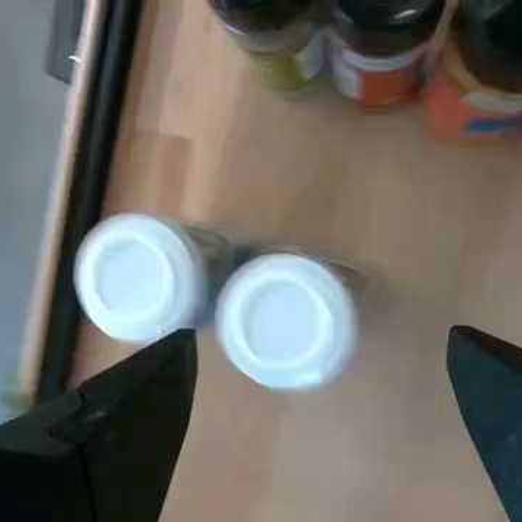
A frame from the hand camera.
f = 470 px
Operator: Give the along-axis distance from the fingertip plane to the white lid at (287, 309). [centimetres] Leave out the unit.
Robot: 4.1
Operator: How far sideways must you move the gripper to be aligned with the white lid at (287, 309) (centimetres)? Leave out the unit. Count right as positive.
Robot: -0.6
